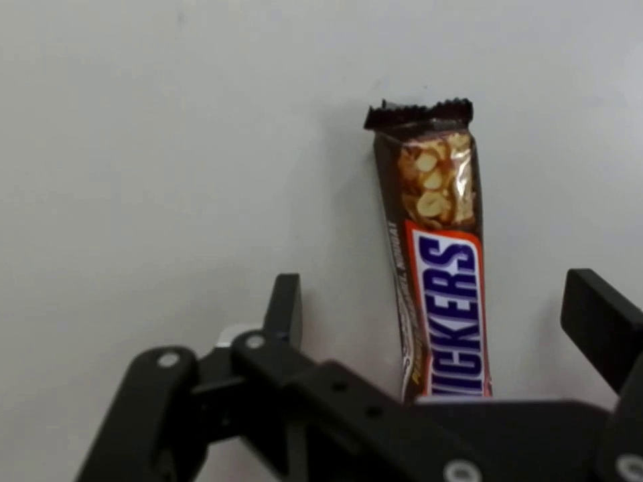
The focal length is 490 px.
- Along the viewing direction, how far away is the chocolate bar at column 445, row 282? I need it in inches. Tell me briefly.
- It's 6.0 in away.
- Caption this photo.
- A robot gripper is poised over a Snickers bar on a plain pale surface.
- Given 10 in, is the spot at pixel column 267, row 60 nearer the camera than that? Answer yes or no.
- Yes.
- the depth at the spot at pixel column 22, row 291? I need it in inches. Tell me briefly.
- Depth: 6.7 in.
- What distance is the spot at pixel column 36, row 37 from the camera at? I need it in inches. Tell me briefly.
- It's 5.8 in away.
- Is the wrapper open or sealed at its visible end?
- The visible end of the wrapper looks sealed.
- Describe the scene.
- A Snickers bar in a brown wrapper lies on a smooth, pale grey surface. Black gripper parts with visible screws reach in from the bottom and right, with a finger on either side of the bar. The rest of the surface in view looks bare.
